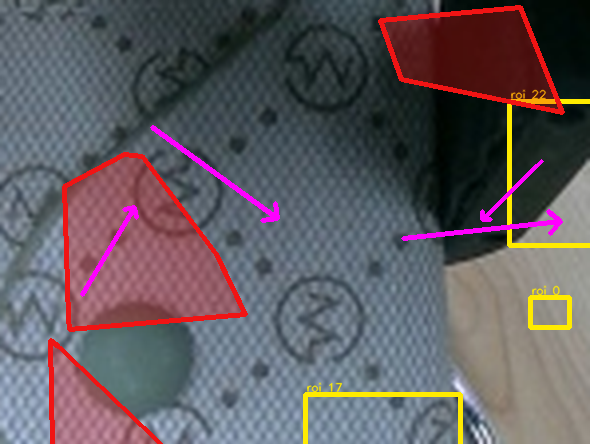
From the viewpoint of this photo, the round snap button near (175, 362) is 7.9 centimetres away.
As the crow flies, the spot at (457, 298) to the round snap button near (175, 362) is 14.0 centimetres.
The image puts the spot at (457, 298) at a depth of 21.0 centimetres.
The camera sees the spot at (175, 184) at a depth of 8.3 centimetres.
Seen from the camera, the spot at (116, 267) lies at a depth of 8.1 centimetres.
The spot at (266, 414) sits 7.9 centimetres from the camera.
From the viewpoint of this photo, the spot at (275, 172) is 8.4 centimetres away.
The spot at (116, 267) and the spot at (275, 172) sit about 1.8 centimetres from each other.
